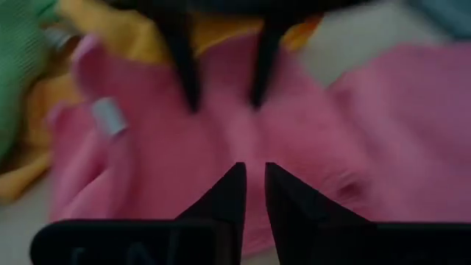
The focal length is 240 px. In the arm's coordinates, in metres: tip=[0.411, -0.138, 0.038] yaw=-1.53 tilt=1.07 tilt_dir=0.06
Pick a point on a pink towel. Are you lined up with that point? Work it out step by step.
Pink towel: pixel (251, 159)
Going straight down, the gripper lands at: (257, 202)
Error right in the image ≈ -0.003 m
Error up in the image ≈ 0.027 m
Image right, in the arm's axes = (cos(yaw), sin(yaw)) = (cos(-1.53), sin(-1.53)) = (0.041, -0.999)
Image up, in the arm's axes = (-sin(yaw), cos(yaw)) = (0.999, 0.041)
Move = error right × image right + error up × image up = -0.003 × (0.041, -0.999) + 0.027 × (0.999, 0.041) = (0.027, 0.004) m
Goal = tip + move = (0.411, -0.138) + (0.027, 0.004) = (0.438, -0.134) m
Distance to move = √(0.027² + 0.004²) = 0.027 m
Lined up (within 0.02 m)? 0.027 ≥ 0.02, so no
